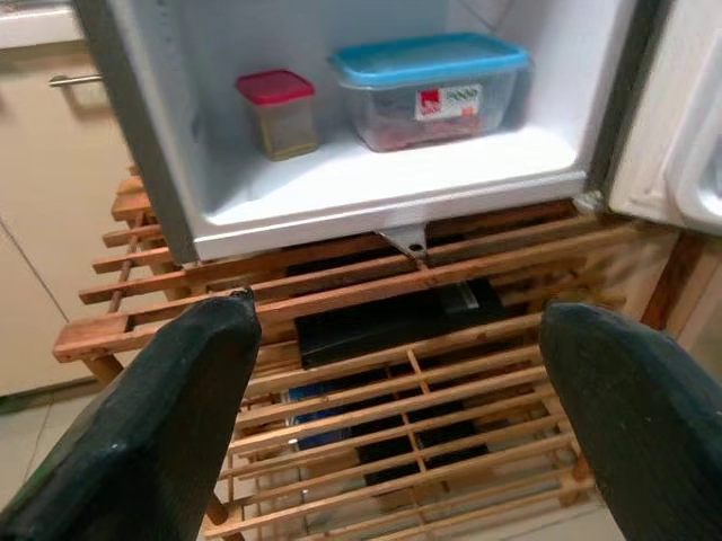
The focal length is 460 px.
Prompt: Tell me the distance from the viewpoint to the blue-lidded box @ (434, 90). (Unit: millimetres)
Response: I'd estimate 440 millimetres.

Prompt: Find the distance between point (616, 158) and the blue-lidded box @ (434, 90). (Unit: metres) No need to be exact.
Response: Around 0.17 metres.

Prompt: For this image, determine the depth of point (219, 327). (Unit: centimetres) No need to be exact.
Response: About 8 centimetres.

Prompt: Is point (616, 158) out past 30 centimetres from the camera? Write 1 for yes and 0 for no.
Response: 1

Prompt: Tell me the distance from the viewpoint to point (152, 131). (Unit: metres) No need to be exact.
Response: Close to 0.33 metres.

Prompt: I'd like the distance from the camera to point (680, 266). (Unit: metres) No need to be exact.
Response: It's about 0.47 metres away.

